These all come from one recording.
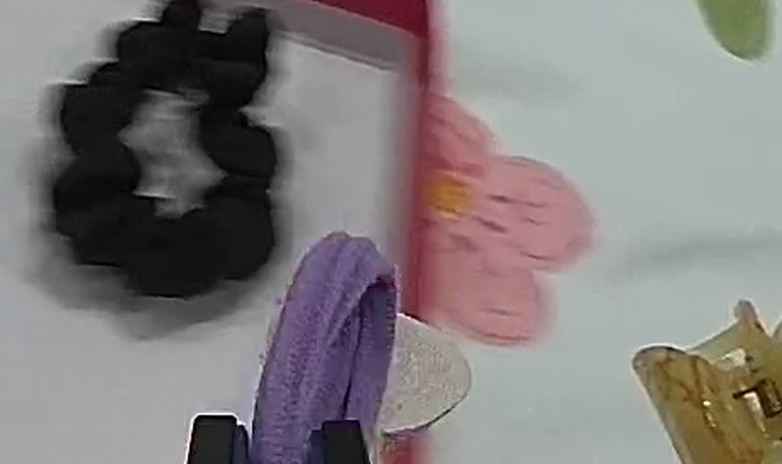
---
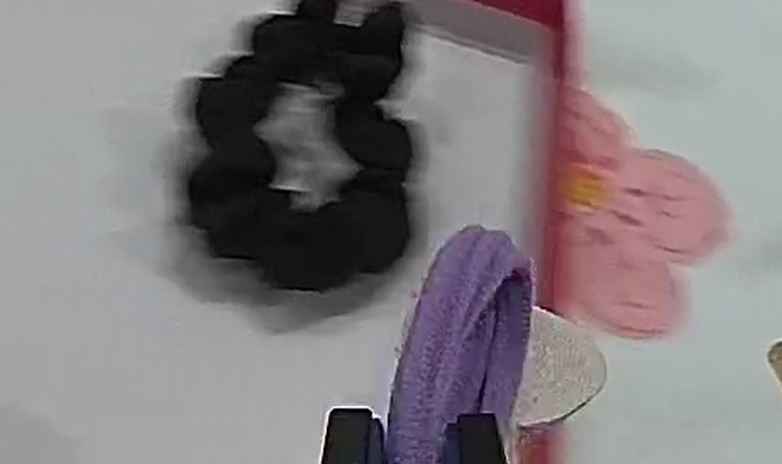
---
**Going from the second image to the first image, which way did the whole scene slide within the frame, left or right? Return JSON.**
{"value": "left"}

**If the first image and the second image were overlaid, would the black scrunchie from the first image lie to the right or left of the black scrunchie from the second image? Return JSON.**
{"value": "left"}

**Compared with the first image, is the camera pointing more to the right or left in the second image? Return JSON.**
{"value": "left"}

